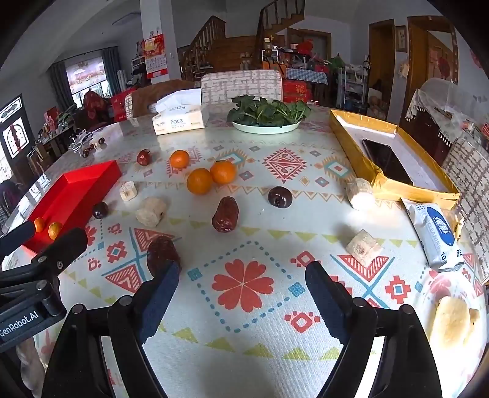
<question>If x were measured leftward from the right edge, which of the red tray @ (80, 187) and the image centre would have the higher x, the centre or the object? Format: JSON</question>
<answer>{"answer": "the object"}</answer>
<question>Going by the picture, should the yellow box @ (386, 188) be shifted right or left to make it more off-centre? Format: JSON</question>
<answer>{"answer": "right"}</answer>
